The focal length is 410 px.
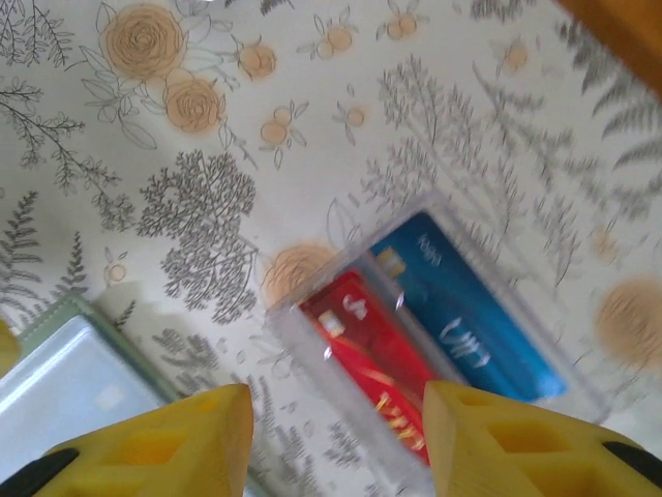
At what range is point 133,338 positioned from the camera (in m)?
0.193

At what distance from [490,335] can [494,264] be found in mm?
66

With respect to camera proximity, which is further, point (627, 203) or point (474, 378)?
point (627, 203)

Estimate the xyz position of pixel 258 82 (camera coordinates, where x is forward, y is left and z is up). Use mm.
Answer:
(205, 39, 84)

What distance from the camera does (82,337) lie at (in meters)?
0.183

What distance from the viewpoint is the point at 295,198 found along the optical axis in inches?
7.95

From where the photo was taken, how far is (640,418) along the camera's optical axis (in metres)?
0.205

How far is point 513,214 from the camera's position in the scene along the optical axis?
208 mm

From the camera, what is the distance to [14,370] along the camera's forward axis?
180mm

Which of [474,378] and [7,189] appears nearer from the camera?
[474,378]

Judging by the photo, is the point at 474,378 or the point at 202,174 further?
the point at 202,174

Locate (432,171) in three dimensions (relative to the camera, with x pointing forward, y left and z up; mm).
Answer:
(207, -51, 39)

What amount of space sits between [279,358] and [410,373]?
0.068 m

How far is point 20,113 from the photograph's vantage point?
19.6 cm

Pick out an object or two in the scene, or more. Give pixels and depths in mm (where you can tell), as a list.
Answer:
- blue card (465, 321): 151 mm
- tray (300, 295)
- card holder (71, 384): 179 mm
- red card (372, 368): 167 mm

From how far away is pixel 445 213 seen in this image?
0.676ft

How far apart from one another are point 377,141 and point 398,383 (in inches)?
4.63

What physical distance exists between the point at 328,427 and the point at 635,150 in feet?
0.712
